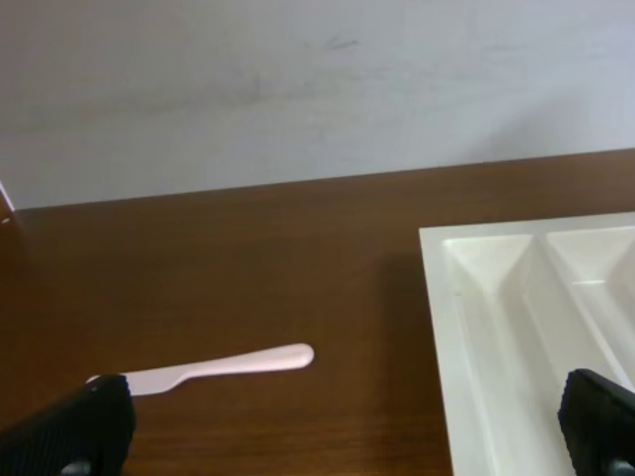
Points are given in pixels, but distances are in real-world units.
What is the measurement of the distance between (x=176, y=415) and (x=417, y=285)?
0.210 metres

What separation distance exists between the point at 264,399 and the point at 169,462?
0.217 ft

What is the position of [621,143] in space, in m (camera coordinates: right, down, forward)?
(0.393, -0.123, 0.553)

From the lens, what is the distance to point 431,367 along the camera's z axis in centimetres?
30.6

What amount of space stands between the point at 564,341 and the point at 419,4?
398mm

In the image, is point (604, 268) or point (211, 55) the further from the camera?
point (211, 55)

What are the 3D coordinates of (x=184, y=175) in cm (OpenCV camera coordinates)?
(-17.8, -8.5, 62.6)

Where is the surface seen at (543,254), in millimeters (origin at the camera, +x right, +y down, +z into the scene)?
(169, 12, 326)

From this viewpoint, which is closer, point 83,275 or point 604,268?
point 604,268

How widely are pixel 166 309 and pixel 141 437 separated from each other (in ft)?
0.439

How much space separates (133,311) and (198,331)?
0.257 ft

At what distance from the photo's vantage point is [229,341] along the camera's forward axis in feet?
1.190

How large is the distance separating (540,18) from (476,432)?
0.482 meters

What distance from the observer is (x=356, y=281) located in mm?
403

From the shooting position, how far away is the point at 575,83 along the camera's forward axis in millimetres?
523

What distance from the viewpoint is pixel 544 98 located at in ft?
1.758

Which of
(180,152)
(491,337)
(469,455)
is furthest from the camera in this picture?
(180,152)

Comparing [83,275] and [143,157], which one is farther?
[143,157]

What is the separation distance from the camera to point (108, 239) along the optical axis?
552 mm

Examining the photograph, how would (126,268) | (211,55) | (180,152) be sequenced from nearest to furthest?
(126,268)
(211,55)
(180,152)

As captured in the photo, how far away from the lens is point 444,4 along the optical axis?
49.7 cm

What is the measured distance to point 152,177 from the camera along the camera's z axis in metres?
0.632

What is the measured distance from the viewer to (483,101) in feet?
1.786
